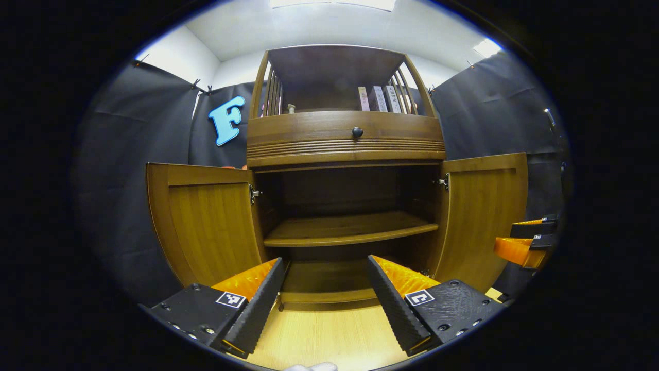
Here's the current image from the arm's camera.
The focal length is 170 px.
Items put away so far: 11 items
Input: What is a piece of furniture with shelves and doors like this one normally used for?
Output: It is normally used for storing and displaying household items.
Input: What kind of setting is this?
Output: It is an indoor space with dark curtains or sheets hung around a piece of wooden furniture.
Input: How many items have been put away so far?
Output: 11 items
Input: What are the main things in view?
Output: A wooden cabinet, a blue letter F, some upright book-like items and gripper jaws.
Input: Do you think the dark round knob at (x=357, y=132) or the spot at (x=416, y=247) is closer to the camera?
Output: dark round knob at (x=357, y=132)
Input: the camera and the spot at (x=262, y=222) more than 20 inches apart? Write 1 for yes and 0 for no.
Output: 0
